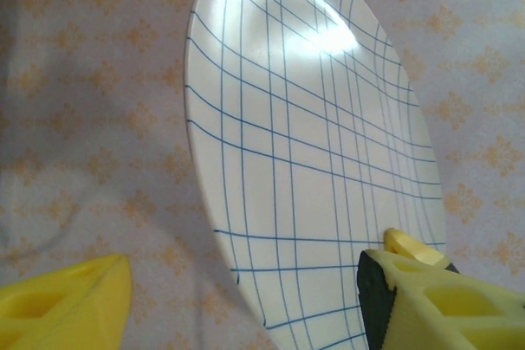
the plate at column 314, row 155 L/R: Right
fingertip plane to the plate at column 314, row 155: 8.6 cm
